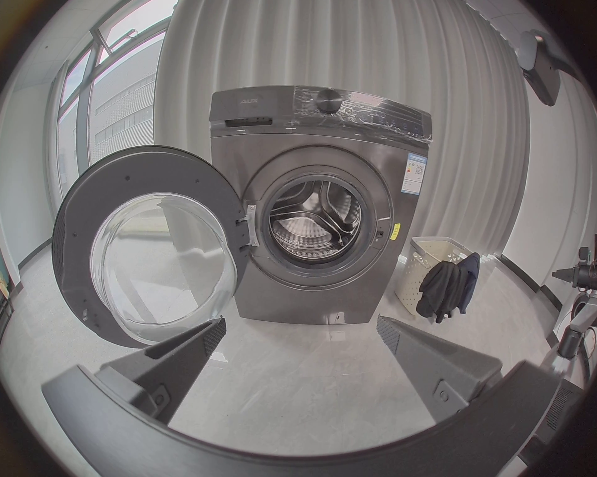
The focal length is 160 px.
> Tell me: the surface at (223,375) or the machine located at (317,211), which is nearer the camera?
The surface at (223,375)
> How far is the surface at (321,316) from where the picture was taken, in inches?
25.1 inches
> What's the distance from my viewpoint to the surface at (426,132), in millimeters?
310 millimeters
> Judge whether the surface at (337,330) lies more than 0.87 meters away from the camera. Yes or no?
No
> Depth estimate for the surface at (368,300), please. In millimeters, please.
590 millimeters
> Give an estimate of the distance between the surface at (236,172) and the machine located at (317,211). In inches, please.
16.8 inches
